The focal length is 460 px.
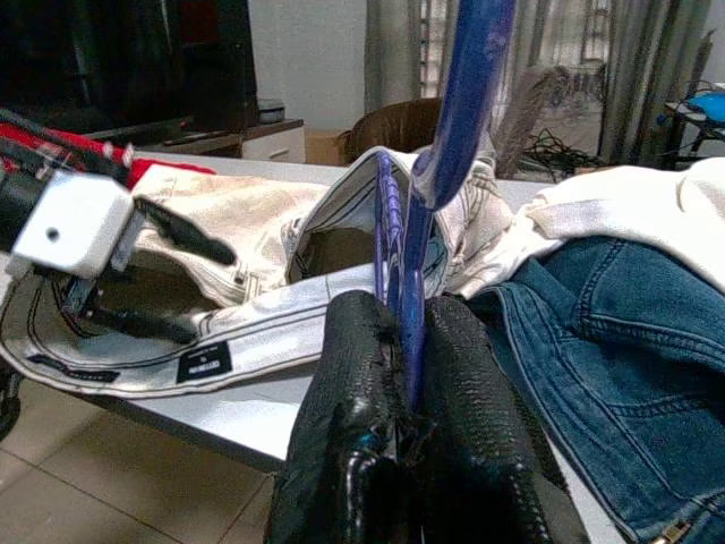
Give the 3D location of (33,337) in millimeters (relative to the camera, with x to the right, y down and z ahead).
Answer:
(-236, 51, 330)

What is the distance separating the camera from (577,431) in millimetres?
252

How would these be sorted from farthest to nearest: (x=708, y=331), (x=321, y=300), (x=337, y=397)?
(x=321, y=300)
(x=708, y=331)
(x=337, y=397)

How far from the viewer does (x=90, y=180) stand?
21.9 cm

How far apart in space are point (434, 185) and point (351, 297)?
0.095ft

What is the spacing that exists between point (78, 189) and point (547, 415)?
0.276 metres

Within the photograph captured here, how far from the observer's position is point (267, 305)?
0.311 metres

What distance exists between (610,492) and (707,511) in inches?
1.49

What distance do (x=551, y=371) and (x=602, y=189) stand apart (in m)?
0.153

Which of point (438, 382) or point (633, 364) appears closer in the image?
point (438, 382)

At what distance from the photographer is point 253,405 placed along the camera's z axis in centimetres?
29.1

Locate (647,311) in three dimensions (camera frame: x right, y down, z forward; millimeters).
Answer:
(158, 25, 252)

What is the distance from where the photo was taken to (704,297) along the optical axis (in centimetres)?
24.1

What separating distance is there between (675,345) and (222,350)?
0.889 feet

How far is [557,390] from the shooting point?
275 mm

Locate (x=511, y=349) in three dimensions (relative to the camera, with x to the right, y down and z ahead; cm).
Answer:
(9.7, 5.4, 29.5)

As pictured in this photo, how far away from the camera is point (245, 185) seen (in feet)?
1.600

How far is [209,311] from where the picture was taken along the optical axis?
1.166 feet

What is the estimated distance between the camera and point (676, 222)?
282 millimetres

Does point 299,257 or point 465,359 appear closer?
point 465,359

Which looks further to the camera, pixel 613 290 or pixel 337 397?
pixel 613 290

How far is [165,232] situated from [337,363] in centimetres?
25.4

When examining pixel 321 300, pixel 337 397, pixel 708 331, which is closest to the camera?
pixel 337 397
